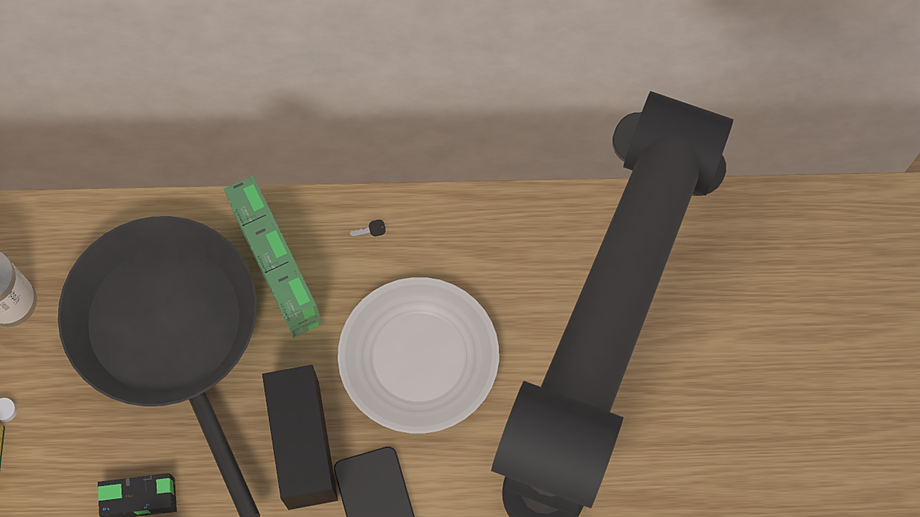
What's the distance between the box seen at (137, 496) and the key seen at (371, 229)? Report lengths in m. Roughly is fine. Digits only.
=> 0.4
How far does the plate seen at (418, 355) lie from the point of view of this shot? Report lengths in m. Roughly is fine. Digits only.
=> 1.8
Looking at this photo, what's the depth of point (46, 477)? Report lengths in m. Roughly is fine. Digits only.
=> 1.8
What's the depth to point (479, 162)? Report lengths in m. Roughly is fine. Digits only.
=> 2.3
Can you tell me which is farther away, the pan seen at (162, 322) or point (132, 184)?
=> point (132, 184)
